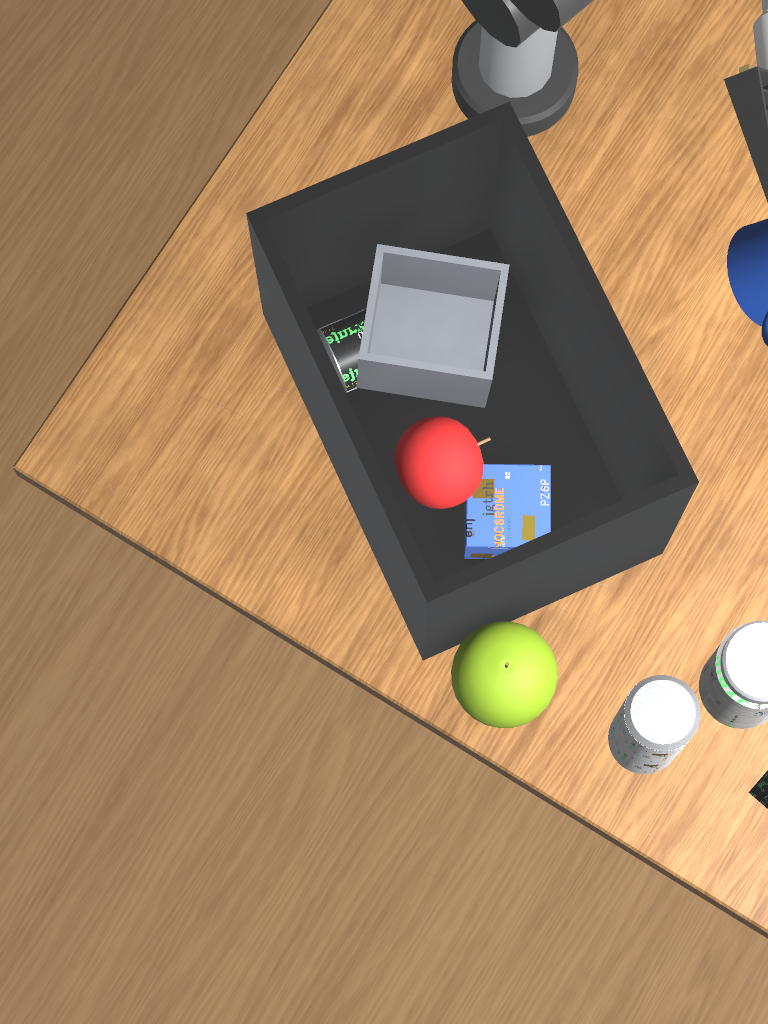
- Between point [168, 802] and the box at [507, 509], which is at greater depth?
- Point [168, 802]
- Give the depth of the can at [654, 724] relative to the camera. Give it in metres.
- Approximately 1.63 meters
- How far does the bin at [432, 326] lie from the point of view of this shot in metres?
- Approximately 1.78 meters
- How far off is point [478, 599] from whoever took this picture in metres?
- Approximately 1.64 meters
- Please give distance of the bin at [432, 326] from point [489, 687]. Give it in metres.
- Approximately 0.28 meters
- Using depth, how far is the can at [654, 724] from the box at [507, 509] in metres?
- Approximately 0.22 meters
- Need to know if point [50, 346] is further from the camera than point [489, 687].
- Yep
